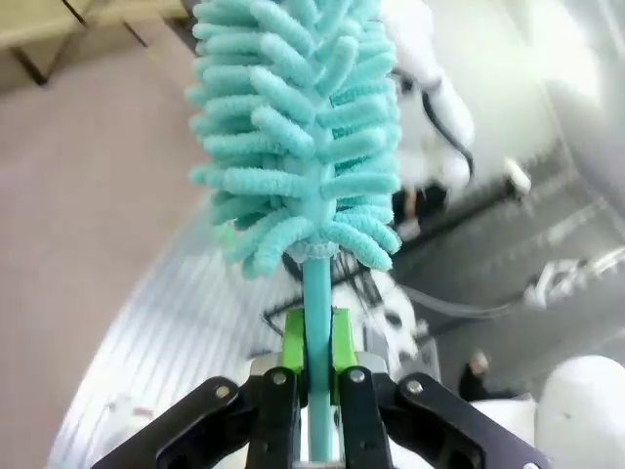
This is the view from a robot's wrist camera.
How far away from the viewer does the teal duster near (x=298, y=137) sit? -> 10 cm
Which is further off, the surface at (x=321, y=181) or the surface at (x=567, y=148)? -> The surface at (x=567, y=148)
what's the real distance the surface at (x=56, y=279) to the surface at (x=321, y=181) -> 47 cm
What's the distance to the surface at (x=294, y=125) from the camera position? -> 10 cm
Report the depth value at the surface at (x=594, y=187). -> 276 cm
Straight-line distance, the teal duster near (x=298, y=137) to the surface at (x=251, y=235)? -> 3 cm
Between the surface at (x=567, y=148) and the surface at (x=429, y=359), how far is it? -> 368 cm
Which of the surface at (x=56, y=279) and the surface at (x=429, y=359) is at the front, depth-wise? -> The surface at (x=56, y=279)
